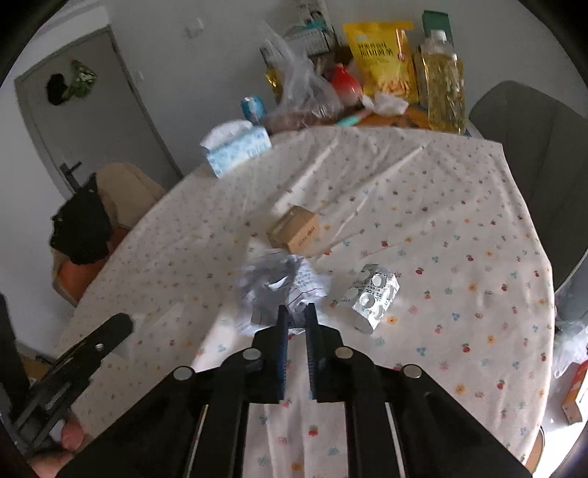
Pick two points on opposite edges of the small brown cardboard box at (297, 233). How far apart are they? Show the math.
Actual size ≈ 3.8 cm
Endpoints: (281, 217), (308, 244)
Apparent size = √((308 − 281)² + (244 − 217)²) = 38 px
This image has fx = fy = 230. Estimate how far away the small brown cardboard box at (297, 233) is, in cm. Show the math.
Depth = focal length × actual size / apparent size = 230 × 3.8 / 38 = 23.0 cm
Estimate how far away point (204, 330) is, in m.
0.198
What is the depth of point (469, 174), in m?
0.243
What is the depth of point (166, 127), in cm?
130.5
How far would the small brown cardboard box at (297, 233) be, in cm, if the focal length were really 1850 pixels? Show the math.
Depth = focal length × actual size / apparent size = 1850 × 3.8 / 38 = 185.0 cm
